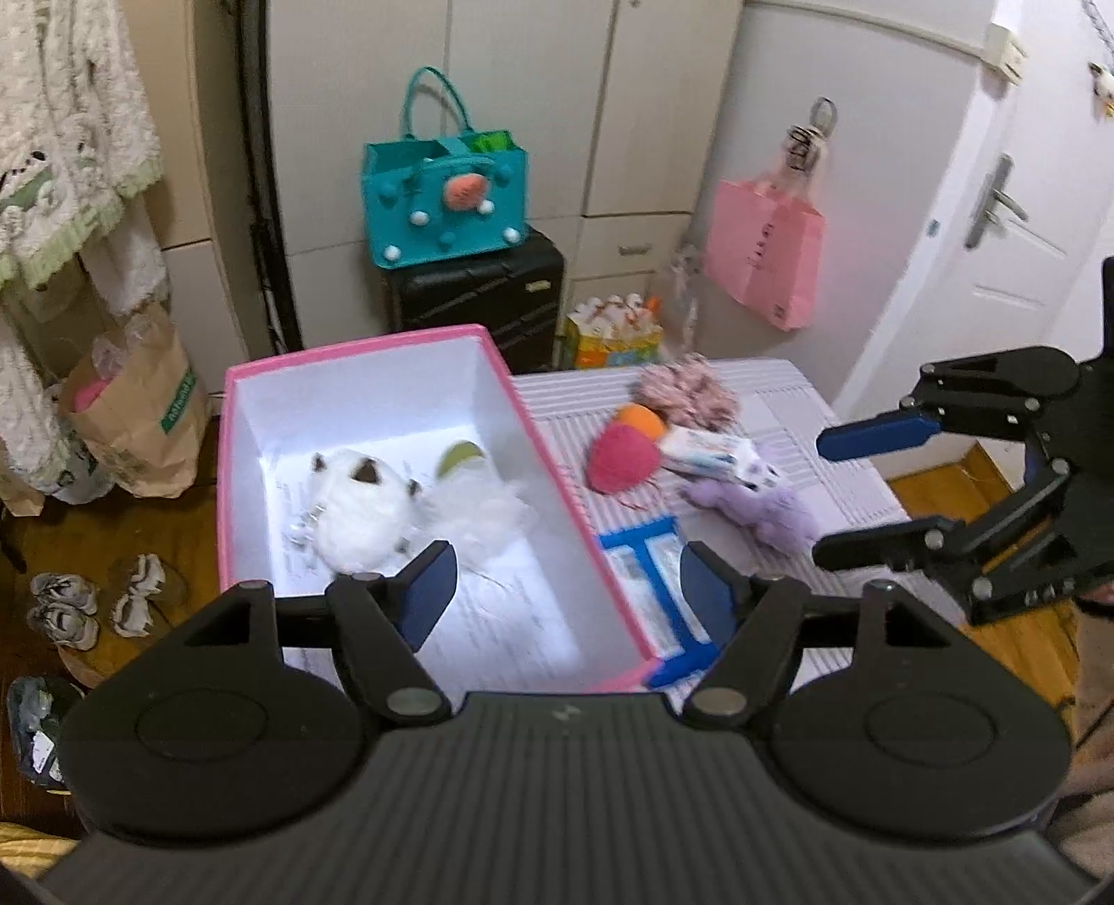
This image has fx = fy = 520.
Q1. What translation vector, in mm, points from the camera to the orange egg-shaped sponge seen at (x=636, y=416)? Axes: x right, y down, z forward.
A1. (65, -12, 452)

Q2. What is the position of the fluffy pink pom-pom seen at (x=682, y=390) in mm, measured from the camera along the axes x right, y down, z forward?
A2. (114, -38, 481)

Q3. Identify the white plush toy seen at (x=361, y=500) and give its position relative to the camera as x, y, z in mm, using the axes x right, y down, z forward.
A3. (-128, 45, 314)

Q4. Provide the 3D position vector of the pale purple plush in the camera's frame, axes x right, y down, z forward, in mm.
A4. (179, 74, 398)

